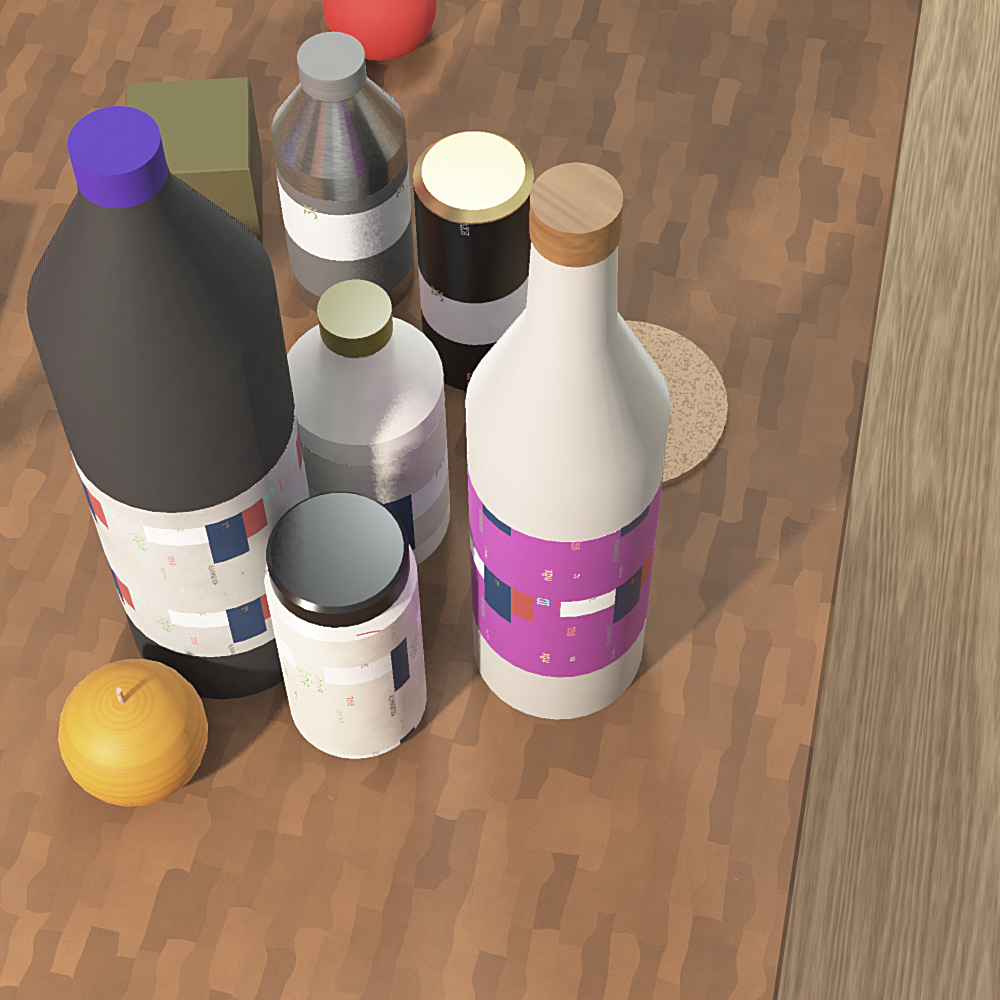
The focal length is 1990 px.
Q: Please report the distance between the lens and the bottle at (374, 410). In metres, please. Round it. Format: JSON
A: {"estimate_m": 0.82}
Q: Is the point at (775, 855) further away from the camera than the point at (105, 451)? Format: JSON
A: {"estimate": true}
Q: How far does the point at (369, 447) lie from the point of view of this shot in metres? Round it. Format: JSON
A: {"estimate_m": 0.83}
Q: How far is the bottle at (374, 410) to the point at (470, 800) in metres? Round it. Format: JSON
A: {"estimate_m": 0.17}
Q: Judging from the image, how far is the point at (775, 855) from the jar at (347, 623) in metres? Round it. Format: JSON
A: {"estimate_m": 0.22}
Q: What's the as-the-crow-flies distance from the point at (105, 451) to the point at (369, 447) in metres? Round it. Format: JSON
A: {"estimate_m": 0.14}
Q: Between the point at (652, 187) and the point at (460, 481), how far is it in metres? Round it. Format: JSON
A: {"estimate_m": 0.21}
